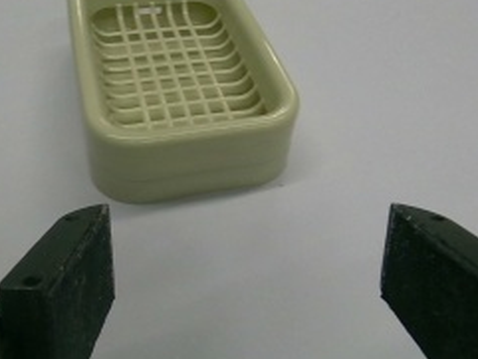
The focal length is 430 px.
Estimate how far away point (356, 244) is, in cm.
16.9
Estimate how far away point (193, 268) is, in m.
0.158
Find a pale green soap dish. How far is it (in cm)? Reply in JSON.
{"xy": [189, 92], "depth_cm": 19.4}
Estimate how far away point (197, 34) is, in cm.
22.6
